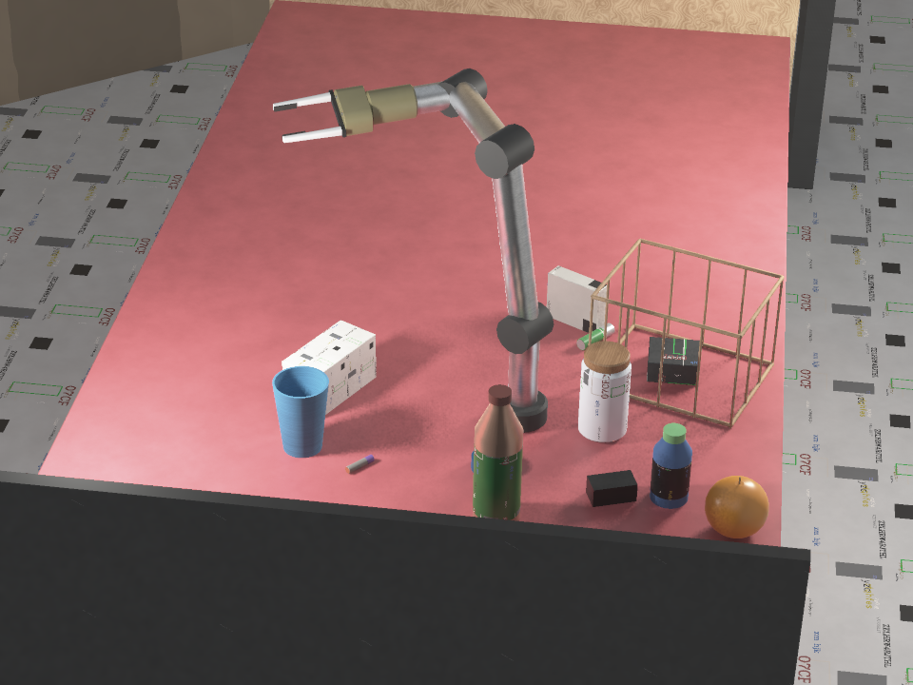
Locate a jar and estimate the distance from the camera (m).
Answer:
(604, 392), 2.929 m

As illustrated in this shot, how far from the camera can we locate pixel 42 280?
14.952 ft

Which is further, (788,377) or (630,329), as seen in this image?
(788,377)

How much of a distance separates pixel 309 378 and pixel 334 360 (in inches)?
3.10

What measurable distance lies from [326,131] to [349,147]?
63.2 centimetres

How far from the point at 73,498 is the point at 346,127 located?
83.8 centimetres

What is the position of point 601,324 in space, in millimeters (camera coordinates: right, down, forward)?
(218, -26, 3211)

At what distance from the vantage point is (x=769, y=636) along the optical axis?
241.0 cm

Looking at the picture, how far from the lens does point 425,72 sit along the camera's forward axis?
393.3 cm

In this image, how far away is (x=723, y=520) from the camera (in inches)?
109.14

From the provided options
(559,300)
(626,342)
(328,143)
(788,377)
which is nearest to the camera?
(626,342)

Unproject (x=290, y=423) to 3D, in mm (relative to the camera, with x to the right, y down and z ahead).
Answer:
(-226, 111, 2907)

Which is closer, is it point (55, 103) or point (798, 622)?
point (798, 622)

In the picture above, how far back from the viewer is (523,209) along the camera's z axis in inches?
111.98

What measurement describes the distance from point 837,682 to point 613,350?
923 mm

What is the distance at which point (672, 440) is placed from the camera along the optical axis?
2.81 metres

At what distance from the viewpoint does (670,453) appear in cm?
281.9

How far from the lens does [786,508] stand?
3937 mm
